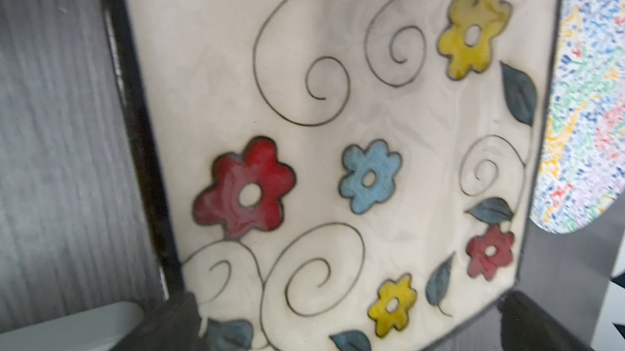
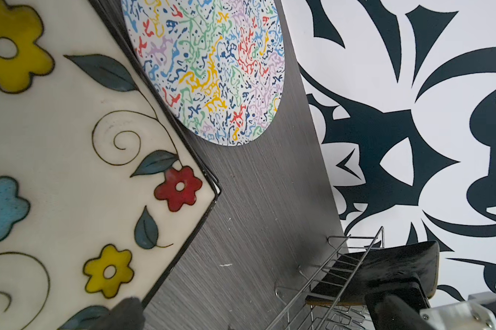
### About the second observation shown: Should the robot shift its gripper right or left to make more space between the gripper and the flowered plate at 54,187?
right

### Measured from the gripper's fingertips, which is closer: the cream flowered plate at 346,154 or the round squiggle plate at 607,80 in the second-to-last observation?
cream flowered plate

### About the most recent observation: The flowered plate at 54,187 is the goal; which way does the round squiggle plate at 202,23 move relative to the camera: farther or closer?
closer

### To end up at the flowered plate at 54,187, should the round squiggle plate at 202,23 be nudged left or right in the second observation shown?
left

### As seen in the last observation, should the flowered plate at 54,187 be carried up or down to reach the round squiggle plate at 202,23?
up

